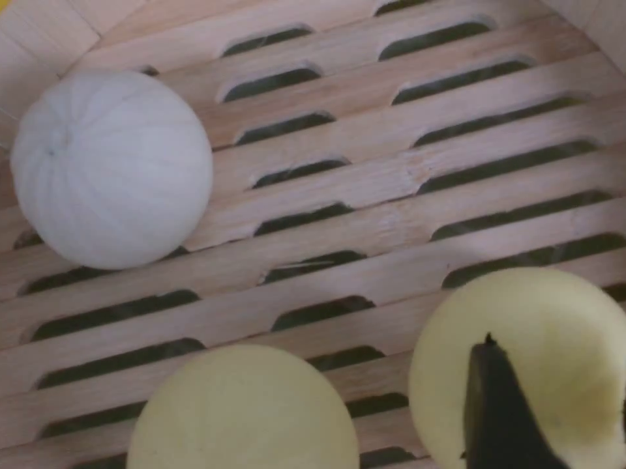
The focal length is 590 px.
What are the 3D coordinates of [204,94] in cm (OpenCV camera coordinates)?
(-3.3, -4.3, 18.4)

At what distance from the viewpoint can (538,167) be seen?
0.534 feet

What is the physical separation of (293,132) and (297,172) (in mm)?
12

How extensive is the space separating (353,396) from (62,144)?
0.101m

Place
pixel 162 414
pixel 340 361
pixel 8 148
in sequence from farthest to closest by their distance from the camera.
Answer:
pixel 8 148 → pixel 340 361 → pixel 162 414

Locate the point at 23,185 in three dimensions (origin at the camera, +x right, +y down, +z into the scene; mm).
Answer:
(-72, -12, 151)

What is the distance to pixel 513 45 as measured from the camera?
16.8cm

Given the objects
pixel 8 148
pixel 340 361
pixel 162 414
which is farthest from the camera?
pixel 8 148

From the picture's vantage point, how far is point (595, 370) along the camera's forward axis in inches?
5.05

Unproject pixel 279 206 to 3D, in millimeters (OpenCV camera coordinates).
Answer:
(-10, -8, 175)

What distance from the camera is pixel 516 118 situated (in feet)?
0.545

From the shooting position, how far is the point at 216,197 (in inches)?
7.01

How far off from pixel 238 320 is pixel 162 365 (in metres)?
0.027

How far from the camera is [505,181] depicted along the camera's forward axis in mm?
164

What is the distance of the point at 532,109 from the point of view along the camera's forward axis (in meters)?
0.166

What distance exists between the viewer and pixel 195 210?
17.0 cm

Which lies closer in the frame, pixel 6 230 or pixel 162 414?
pixel 162 414

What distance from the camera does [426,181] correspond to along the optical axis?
0.169 meters

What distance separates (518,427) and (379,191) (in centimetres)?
9.6

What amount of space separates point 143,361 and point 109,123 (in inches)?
2.79

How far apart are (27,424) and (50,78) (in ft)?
0.347
